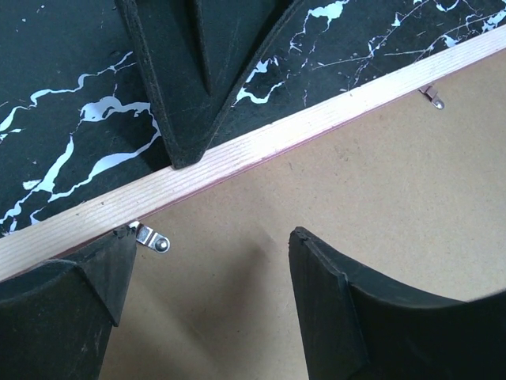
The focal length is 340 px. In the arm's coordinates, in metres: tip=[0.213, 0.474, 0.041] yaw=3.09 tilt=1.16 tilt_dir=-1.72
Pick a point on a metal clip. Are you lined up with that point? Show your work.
Metal clip: pixel (149, 237)
Going straight down, the gripper lands at: (202, 239)
Offset right in the image ≈ -0.026 m
Offset up in the image ≈ 0.000 m
Image right, in the arm's axes = (cos(yaw), sin(yaw)) = (cos(3.09), sin(3.09)) = (-0.999, 0.052)
Image up, in the arm's axes = (-sin(yaw), cos(yaw)) = (-0.052, -0.999)
Move = offset right × image right + offset up × image up = -0.026 × (-0.999, 0.052) + 0.000 × (-0.052, -0.999) = (0.026, -0.001) m
Target = tip + move = (0.213, 0.474) + (0.026, -0.001) = (0.239, 0.473) m
Distance to move = √(0.026² + (-0.001)²) = 0.026 m
Lined up (within 0.02 m)? 0.026 ≥ 0.02, so no
